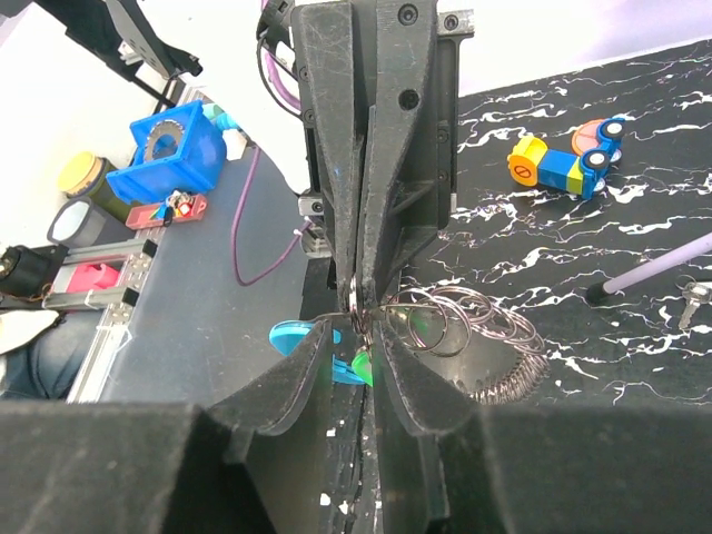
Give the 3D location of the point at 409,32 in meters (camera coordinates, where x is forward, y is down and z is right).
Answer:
(0.164, -0.090, 0.020)

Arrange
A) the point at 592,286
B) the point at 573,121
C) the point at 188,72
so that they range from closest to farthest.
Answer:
1. the point at 188,72
2. the point at 592,286
3. the point at 573,121

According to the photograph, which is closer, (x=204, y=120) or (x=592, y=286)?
(x=592, y=286)

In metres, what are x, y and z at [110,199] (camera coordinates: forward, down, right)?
(2.129, -0.353, -1.209)

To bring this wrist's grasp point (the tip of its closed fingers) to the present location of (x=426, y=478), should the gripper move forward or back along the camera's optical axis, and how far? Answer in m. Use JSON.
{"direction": "back", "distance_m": 0.098}

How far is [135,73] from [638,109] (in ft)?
5.78

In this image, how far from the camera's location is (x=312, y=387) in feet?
0.30

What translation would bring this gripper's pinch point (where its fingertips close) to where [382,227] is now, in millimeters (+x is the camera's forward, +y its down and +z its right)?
(11, -36, 11)

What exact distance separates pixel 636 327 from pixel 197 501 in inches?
21.13

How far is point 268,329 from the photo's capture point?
67.4 centimetres

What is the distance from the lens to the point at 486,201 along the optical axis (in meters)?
0.62

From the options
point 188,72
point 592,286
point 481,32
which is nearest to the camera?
point 188,72

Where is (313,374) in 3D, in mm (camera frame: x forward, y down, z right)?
(96, 23, -10)

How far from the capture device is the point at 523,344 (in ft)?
1.66

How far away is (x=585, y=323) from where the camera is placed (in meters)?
0.49

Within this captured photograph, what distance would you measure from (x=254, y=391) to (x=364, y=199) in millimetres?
95

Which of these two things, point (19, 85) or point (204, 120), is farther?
point (19, 85)

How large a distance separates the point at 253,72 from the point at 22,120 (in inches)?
98.17

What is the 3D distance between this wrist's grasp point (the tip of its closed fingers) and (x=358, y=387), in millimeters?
443

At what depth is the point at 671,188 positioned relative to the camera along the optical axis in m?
0.52

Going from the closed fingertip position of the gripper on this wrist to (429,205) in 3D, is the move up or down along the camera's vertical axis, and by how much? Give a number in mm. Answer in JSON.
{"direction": "up", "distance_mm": 49}

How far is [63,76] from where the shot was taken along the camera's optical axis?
2240mm

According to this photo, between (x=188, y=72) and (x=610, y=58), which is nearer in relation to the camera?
(x=188, y=72)

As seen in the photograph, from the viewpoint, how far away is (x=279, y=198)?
2.639 feet

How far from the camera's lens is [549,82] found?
26.27 inches

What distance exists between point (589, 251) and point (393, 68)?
1.479ft

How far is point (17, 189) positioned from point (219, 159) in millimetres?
1919
